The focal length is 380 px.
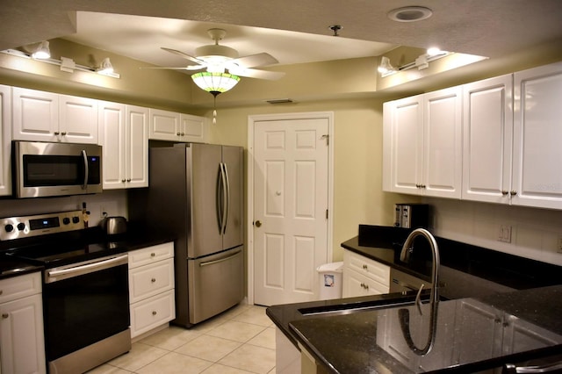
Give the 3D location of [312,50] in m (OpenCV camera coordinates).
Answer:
(0.28, -1.23, 3.44)

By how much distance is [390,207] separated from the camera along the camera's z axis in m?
3.86

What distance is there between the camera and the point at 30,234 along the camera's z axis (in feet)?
10.2

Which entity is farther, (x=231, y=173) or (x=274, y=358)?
(x=231, y=173)

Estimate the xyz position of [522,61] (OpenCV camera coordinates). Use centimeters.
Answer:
(160, -83, 253)

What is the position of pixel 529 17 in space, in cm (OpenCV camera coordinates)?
(115, -79, 177)

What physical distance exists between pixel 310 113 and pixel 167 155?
1576mm

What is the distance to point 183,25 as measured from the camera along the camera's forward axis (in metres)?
2.77

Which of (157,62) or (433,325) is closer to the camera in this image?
(433,325)

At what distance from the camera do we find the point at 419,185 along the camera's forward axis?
3137 mm

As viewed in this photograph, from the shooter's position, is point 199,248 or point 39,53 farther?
point 199,248

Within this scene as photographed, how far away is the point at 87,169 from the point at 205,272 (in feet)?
4.86

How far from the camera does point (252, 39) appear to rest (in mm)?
3061

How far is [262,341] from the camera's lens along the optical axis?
3580 mm

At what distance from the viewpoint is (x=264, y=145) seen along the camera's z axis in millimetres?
4398

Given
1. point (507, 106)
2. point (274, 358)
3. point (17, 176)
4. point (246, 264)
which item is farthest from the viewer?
point (246, 264)

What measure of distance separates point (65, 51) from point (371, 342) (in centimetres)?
323

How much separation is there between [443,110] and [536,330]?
1957 mm

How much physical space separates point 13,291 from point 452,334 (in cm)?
265

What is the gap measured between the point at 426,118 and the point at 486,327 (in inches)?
82.3

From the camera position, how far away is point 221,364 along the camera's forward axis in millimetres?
3166

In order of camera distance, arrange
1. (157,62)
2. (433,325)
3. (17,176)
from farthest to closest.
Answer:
(157,62)
(17,176)
(433,325)

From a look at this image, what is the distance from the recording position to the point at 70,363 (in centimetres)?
283
